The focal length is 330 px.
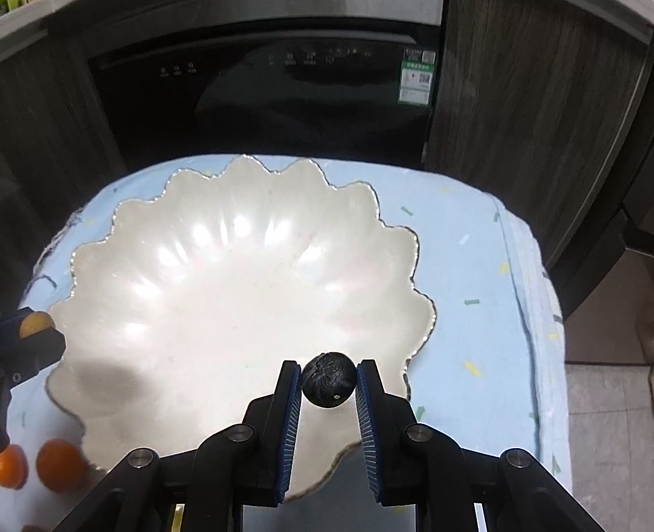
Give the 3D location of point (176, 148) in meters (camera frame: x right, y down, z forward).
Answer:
(-0.276, -0.218, 0.546)

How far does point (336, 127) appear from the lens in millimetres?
473

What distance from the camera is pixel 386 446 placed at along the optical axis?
7.1 cm

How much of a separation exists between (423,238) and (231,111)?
36.5cm

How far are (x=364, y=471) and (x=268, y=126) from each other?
480 mm

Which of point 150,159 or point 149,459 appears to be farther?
point 150,159

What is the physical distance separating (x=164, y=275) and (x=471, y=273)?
0.279m

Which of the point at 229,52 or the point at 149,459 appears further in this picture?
the point at 229,52

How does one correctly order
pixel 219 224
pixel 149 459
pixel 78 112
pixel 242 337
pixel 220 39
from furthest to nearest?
pixel 78 112 > pixel 220 39 > pixel 219 224 > pixel 242 337 > pixel 149 459

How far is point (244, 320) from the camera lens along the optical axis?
0.257 meters

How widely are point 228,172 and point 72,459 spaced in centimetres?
28.0

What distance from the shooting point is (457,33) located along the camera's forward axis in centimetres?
32.2

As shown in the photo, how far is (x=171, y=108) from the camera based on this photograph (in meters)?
0.477

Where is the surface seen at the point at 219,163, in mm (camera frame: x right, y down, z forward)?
(-139, -134, 406)

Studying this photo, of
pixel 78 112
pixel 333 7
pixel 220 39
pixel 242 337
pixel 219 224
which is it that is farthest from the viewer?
pixel 78 112

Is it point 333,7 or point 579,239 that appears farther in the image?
point 579,239

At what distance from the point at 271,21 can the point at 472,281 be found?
400 millimetres

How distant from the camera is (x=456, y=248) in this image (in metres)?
0.301

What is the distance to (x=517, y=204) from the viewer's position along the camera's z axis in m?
0.505

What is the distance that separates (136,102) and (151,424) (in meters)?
0.530

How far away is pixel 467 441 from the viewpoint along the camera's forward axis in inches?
7.57

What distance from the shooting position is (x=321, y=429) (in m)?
0.186

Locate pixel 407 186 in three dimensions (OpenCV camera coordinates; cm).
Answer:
(9.0, -8.9, 36.0)
